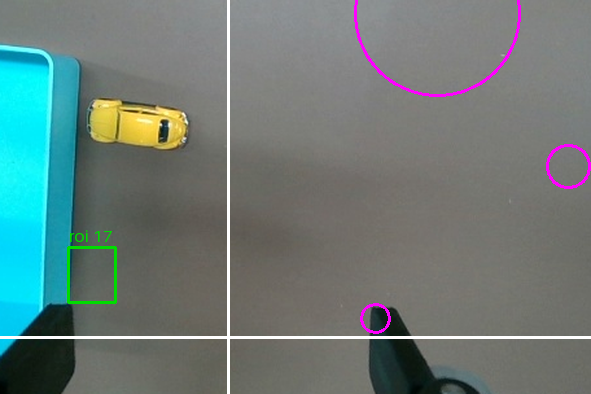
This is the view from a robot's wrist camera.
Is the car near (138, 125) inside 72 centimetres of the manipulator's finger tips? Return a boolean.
True
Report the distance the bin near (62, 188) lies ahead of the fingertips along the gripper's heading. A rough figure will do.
Roughly 37 centimetres.
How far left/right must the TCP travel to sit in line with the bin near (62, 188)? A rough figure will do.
Left 20 centimetres.
